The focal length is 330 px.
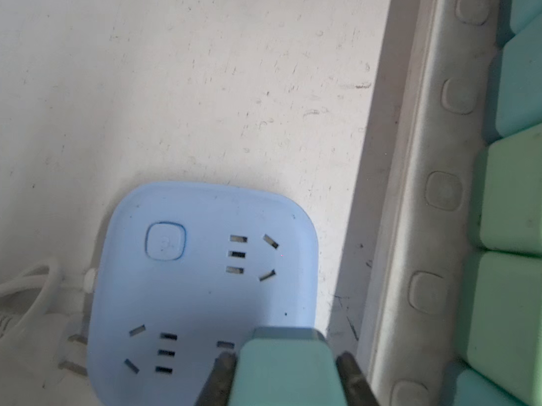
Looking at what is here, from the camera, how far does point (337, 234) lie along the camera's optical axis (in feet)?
0.583

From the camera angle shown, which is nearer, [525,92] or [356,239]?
[525,92]

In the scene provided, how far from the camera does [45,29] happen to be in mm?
198

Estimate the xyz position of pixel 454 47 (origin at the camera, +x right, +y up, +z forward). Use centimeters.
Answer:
(8.6, 6.8, 14.8)

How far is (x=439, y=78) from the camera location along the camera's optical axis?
0.148 meters

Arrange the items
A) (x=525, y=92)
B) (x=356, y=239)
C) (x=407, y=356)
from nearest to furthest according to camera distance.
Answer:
(x=525, y=92) → (x=407, y=356) → (x=356, y=239)

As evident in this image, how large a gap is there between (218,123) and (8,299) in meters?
0.143

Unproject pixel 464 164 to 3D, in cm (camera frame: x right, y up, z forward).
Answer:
(8.7, 1.6, 14.5)

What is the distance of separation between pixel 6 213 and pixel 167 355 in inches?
4.87

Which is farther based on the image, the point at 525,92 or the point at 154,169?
the point at 154,169

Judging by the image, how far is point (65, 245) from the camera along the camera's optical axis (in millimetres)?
189

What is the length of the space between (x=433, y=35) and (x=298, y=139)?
8.1 cm

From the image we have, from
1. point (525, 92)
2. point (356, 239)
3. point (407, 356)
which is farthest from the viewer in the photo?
point (356, 239)

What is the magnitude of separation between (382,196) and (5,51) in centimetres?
23.4

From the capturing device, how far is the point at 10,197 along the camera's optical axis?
0.634 ft

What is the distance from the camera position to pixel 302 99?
183 millimetres

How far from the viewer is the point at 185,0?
192mm

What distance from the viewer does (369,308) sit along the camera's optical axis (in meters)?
0.160

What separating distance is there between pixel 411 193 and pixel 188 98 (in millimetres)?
128

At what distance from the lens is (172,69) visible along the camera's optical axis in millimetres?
191

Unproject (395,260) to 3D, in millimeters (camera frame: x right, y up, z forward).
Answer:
(55, -23, 145)

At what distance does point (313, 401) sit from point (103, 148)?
0.172m

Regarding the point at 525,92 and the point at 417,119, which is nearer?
the point at 525,92
